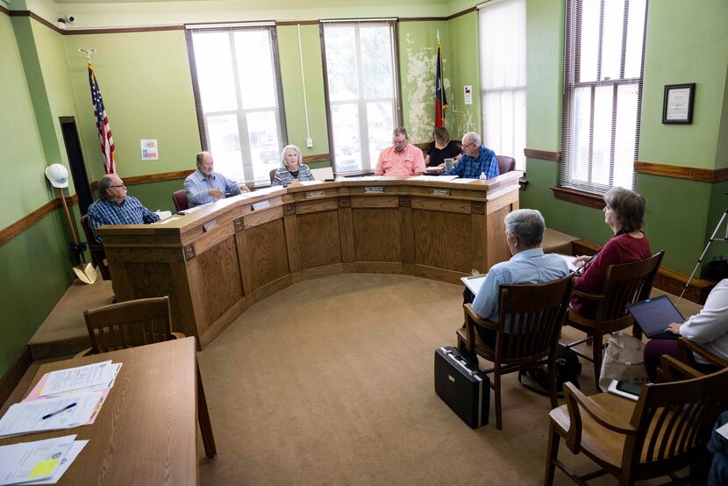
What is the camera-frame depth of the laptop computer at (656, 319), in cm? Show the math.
Edge pixels: (631, 316), (683, 317)
Physical size across the line of sight ≈ 27.1 cm
Size in pixels = sqrt((683 - 631)^2 + (317 - 316)^2) = 52 px
Focal length ≈ 500 px
Distance from the camera = focal length * physical size / size in pixels = 500 * 27.1 / 52 = 260.6 cm
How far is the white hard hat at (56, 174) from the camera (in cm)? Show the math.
Edge pixels: (56, 163), (56, 188)
Physical size across the line of sight ≈ 25.7 cm
Size in pixels = 188 - 163 = 25 px
Distance from the camera = focal length * physical size / size in pixels = 500 * 25.7 / 25 = 514.0 cm
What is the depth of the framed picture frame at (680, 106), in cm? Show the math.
Edge pixels: (678, 83), (678, 124)
Physical size across the line of sight ≈ 33.5 cm
Size in pixels = 124 - 83 = 41 px
Distance from the camera = focal length * physical size / size in pixels = 500 * 33.5 / 41 = 408.5 cm
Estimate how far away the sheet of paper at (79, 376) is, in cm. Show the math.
Edge pixels: (39, 388), (118, 372)
Physical size across the line of sight ≈ 34.2 cm
Size in pixels = sqrt((118 - 39)^2 + (388 - 372)^2) = 81 px
Distance from the camera = focal length * physical size / size in pixels = 500 * 34.2 / 81 = 211.1 cm
